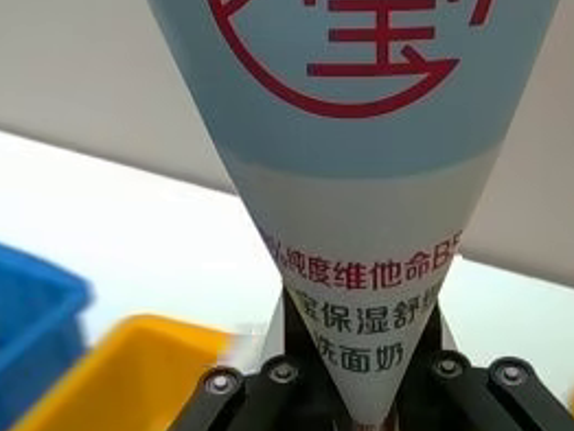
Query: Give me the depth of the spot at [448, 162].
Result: 12.0 cm
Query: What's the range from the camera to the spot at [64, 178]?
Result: 70.6 cm
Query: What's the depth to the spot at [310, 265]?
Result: 13.5 cm
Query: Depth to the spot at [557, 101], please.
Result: 48.9 cm
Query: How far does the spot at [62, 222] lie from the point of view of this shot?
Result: 65.8 cm
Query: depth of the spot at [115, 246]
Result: 62.8 cm
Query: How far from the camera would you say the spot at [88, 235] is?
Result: 64.0 cm
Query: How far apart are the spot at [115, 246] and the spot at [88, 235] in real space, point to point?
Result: 2.6 cm
